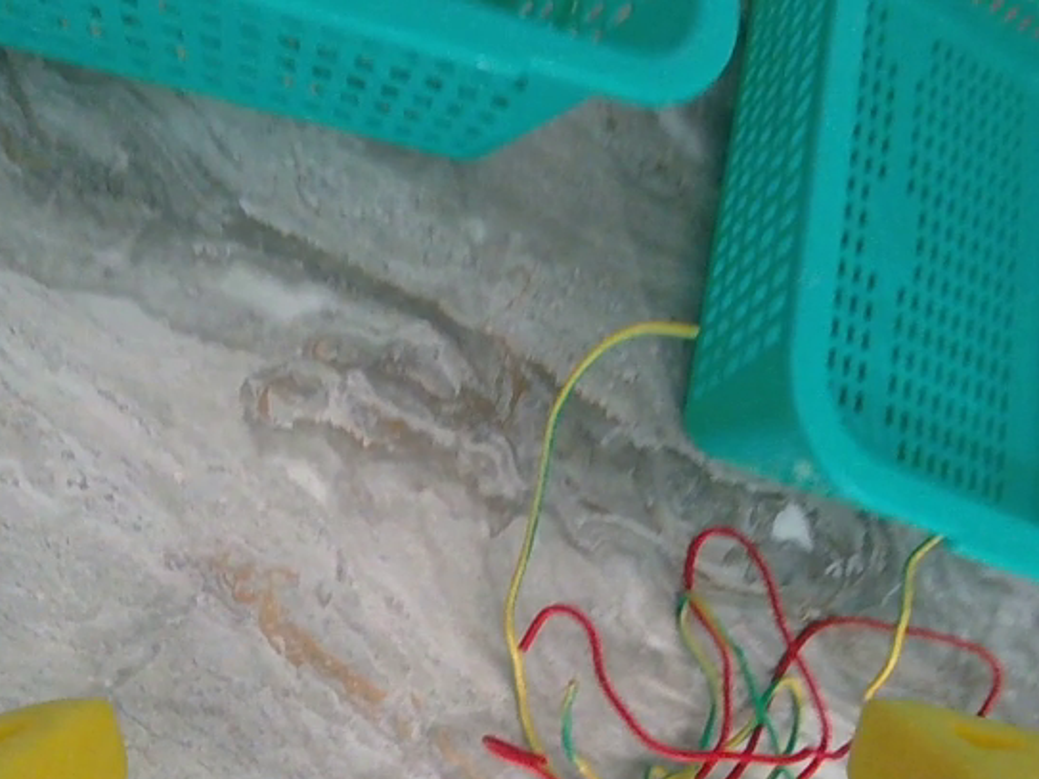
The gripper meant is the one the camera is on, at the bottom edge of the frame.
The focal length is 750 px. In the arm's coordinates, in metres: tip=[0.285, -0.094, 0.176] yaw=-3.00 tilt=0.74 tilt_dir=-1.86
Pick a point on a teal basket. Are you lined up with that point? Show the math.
Teal basket: at (883, 368)
Spot straight below the gripper: (307, 672)
Error right in the image ≈ 0.252 m
Error up in the image ≈ 0.128 m
Image right, in the arm's axes = (cos(yaw), sin(yaw)) = (cos(-3.00), sin(-3.00)) = (-0.990, -0.141)
Image up, in the arm's axes = (-sin(yaw), cos(yaw)) = (0.141, -0.990)
Move = error right × image right + error up × image up = 0.252 × (-0.990, -0.141) + 0.128 × (0.141, -0.990) = (-0.231, -0.162) m
Target = tip + move = (0.285, -0.094) + (-0.231, -0.162) = (0.054, -0.256) m
Distance to move = √((-0.231)² + (-0.162)²) = 0.282 m
Lined up (within 0.02 m)? 0.282 ≥ 0.02, so no
